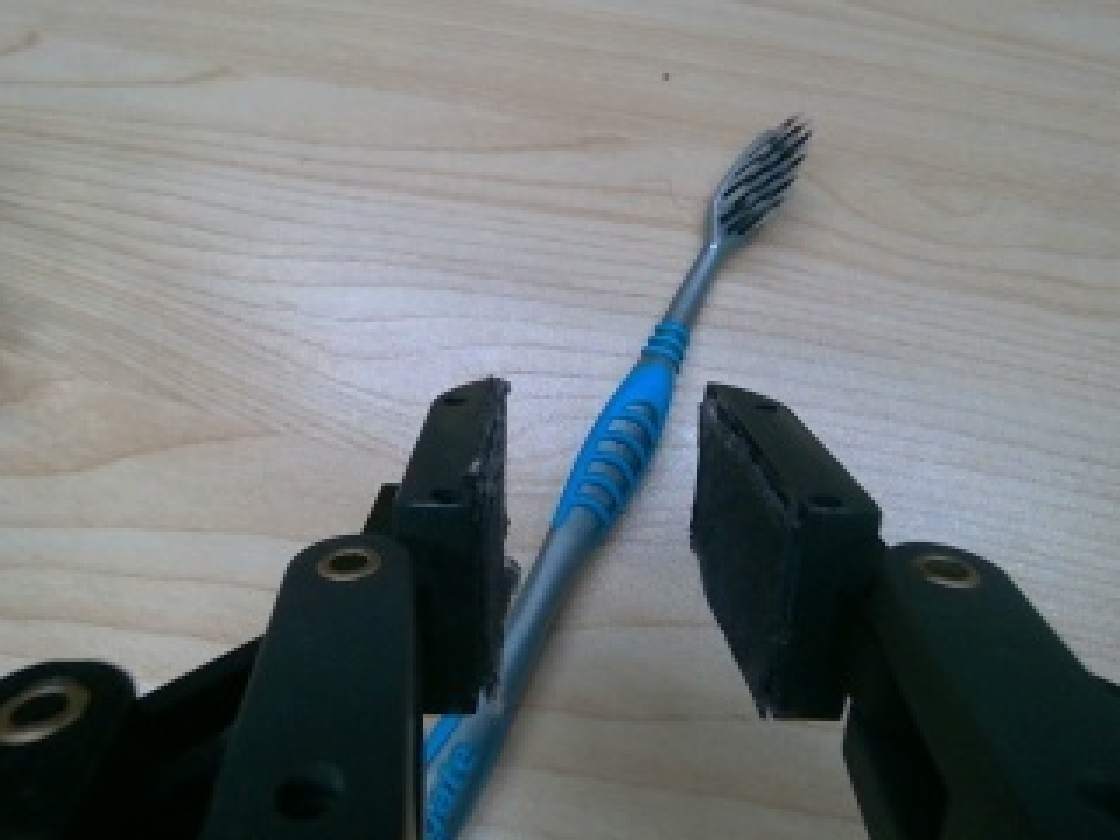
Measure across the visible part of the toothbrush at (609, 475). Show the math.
Real span ~ 1.2 cm
Endpoints: (580, 461), (633, 488)
Apparent span = sqrt((633 - 580)**2 + (488 - 461)**2) = 59 px
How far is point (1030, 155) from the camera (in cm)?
17.7
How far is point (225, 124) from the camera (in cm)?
20.3
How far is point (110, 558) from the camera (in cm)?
15.9
